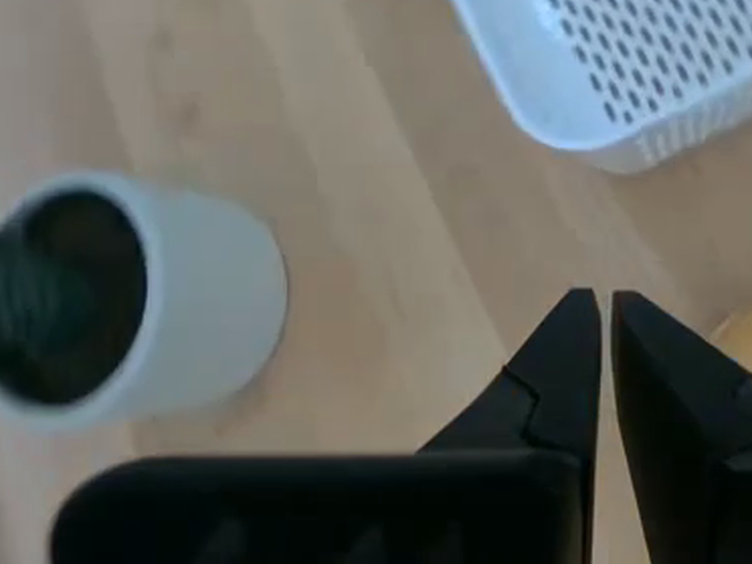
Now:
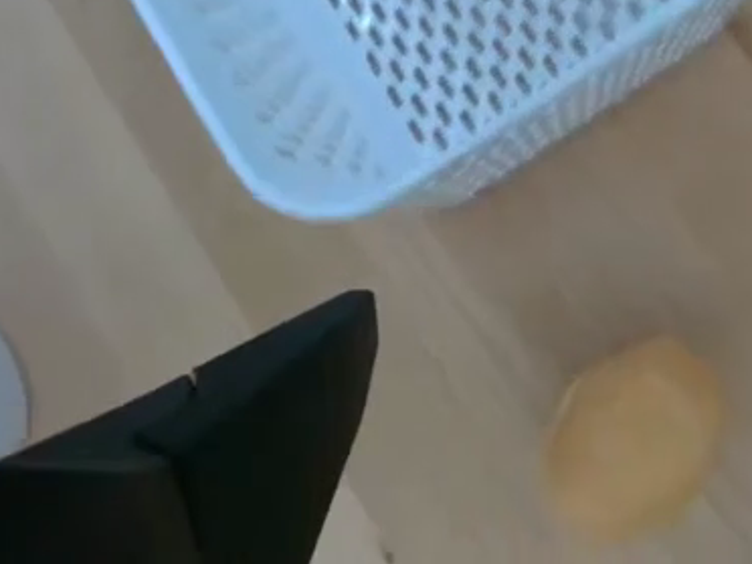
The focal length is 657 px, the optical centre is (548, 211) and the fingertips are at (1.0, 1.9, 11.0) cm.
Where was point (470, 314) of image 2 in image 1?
[638, 261]
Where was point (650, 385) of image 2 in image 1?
out of view
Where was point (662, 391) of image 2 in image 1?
out of view
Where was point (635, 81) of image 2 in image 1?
out of view
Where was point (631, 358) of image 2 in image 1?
out of view
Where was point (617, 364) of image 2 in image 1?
out of view
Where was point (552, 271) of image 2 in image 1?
[710, 235]
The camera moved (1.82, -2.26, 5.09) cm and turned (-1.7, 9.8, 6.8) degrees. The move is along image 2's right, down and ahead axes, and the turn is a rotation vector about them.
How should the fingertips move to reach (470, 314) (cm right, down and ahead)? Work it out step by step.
Match in image 1: (638, 261)
Lens distortion: small
Corrected for the turn = (638, 261) rotated by (1.7, -9.8, -6.8) degrees = (529, 237)
Shift in y = 237 - 314 = -77 px
Pixels from centre = 237 - 211 = 26 px
Depth = (focal length * move down - pixels from centre * move ahead) / shift = (657 * (-2.26) - 26 * 5.09) / (-77) = (-1484.82 - 132.34) / (-77) = -1617.16 / (-77) = 21.0 cm
Right of the camera = (x - centre x) * depth / focal length = (470 - 548) * 21.0 / 657 = -2.5 cm
Down from the camera = (y - centre y) * depth / focal length = (314 - 211) * 21.0 / 657 = 3.3 cm
From the fingertips = (right, down, depth) - fingertips = (-2.5, 3.3, 21.0) - (1.0, 1.9, 11.0) = (-3.5, 1.4, 10.0) cm
Between the fingers? no
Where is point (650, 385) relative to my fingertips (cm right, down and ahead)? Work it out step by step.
Match in image 1: out of view, so can't triangulate
Estimated depth ≈ 18.3 cm
Right of the camera = (x - centre x) * depth / focal length = (650 - 548) * 18.3 / 657 = 2.8 cm
Down from the camera = (y - centre y) * depth / focal length = (385 - 211) * 18.3 / 657 = 4.8 cm
From the fingertips = (right, down, depth) - fingertips = (2.8, 4.8, 18.3) - (1.0, 1.9, 11.0) = (1.8, 2.9, 7.3) cm
Between the fingers? no
